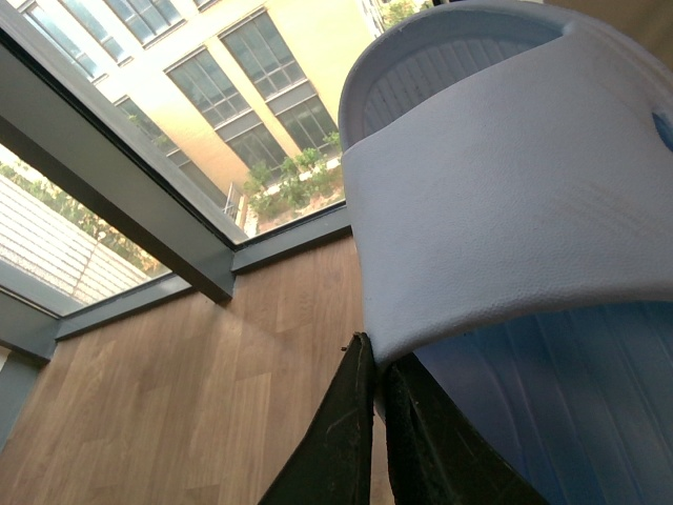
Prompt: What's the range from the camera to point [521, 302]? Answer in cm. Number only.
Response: 7

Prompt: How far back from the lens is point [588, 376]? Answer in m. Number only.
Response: 0.12

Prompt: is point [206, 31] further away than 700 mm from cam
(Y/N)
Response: Y.

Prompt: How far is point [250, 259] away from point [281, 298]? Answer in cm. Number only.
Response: 20

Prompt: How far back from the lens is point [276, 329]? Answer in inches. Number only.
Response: 40

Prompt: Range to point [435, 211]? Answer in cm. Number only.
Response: 9

